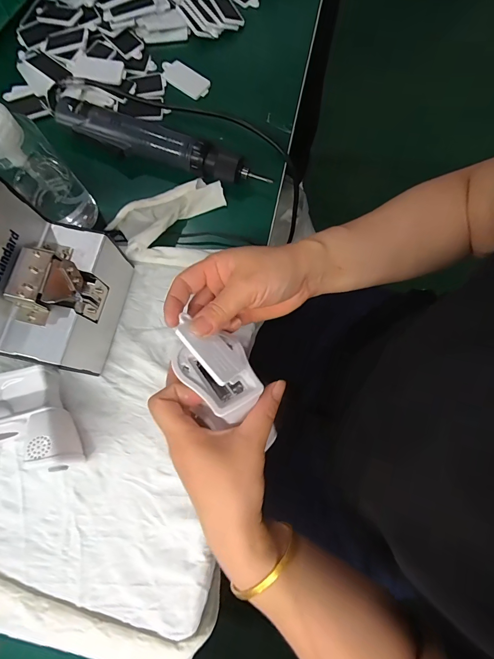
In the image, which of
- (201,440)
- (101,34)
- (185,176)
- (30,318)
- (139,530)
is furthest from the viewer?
(101,34)

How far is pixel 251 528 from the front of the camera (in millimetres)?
236

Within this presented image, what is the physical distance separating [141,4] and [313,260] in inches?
16.97

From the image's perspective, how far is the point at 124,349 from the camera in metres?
0.350

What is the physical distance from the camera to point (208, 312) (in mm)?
271

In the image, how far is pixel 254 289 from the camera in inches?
10.68

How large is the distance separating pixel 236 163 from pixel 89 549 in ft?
1.390

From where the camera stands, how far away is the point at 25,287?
26.0 cm

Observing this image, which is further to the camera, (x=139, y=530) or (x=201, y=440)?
(x=139, y=530)

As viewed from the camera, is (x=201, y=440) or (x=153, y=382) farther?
(x=153, y=382)

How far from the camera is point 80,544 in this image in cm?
30.8

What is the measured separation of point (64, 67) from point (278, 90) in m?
0.508

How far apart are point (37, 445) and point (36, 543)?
0.116m

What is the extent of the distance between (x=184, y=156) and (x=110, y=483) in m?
0.358

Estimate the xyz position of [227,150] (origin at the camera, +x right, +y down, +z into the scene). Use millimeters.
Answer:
(-26, -228, 416)

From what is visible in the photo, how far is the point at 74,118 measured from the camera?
14.93 inches

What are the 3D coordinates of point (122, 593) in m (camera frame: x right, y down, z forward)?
(-0.115, 0.243, 0.299)

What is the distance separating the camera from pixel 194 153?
1.212ft

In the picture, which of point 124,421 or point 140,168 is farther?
point 140,168

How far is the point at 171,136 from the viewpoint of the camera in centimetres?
37.0

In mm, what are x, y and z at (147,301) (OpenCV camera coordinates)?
(-112, -31, 364)

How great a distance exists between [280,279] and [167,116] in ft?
0.983

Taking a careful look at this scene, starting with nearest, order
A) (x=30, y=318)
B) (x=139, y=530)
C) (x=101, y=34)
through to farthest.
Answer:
(x=30, y=318) < (x=139, y=530) < (x=101, y=34)
